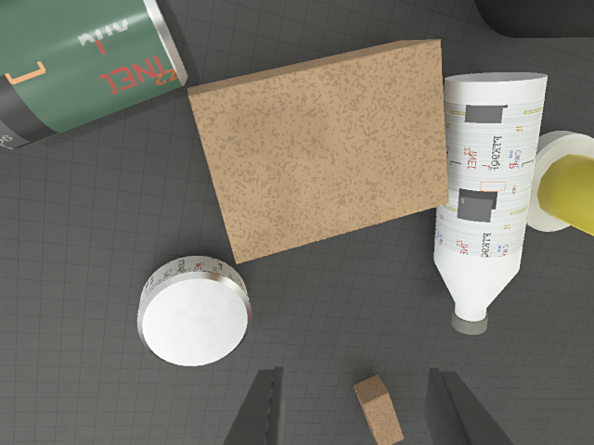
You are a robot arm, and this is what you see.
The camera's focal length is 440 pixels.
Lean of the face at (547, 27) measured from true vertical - 1°
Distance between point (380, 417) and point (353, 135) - 28.8 cm
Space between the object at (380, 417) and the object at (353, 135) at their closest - 19.2 cm
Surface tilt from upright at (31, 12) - 57°
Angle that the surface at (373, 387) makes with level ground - 90°
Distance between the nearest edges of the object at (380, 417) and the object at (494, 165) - 8.8 cm
